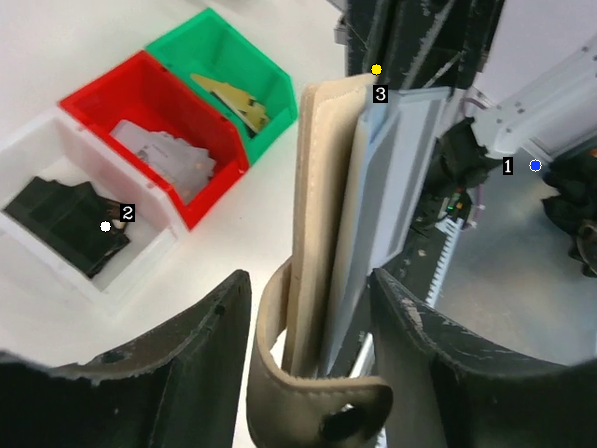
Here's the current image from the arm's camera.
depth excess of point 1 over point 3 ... 66.1 cm
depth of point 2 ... 45.1 cm
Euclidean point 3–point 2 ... 38.4 cm
